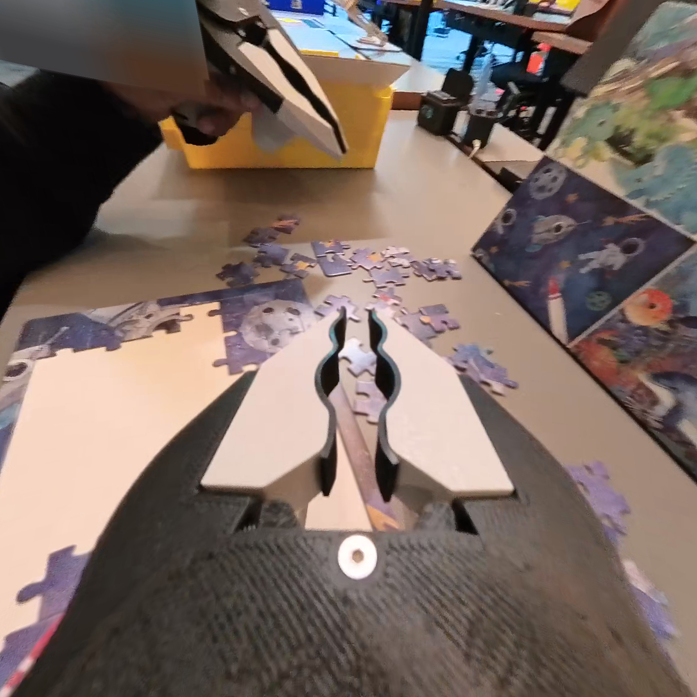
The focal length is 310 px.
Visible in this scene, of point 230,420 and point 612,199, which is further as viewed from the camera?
point 612,199

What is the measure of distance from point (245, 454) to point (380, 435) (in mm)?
31

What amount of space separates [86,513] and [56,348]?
0.13 m

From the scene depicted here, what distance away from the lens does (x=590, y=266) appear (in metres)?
0.26

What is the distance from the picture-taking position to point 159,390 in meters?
0.22

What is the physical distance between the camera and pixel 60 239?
0.28m

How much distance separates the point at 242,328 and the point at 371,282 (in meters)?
0.13

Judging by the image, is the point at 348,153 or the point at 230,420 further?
the point at 348,153

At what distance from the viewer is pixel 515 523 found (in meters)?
0.06

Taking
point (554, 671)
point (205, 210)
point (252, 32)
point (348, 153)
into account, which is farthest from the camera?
point (348, 153)

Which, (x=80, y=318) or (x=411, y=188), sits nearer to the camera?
(x=80, y=318)

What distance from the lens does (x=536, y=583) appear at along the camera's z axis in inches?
1.86

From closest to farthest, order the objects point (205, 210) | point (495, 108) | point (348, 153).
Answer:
point (205, 210) < point (348, 153) < point (495, 108)

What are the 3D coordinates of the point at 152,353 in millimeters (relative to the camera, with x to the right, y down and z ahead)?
(-146, 3, 243)

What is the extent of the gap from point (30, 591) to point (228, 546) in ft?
0.60

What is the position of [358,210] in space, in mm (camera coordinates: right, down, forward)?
(14, -177, 397)

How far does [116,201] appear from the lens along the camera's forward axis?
1.197 feet

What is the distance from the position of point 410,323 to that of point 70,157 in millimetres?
308

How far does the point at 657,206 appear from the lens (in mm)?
222

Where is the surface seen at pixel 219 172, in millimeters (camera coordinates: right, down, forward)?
(-175, -243, 431)

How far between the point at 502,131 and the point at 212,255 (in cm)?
67.4

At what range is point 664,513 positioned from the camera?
19.6cm

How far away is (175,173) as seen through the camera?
41.8cm
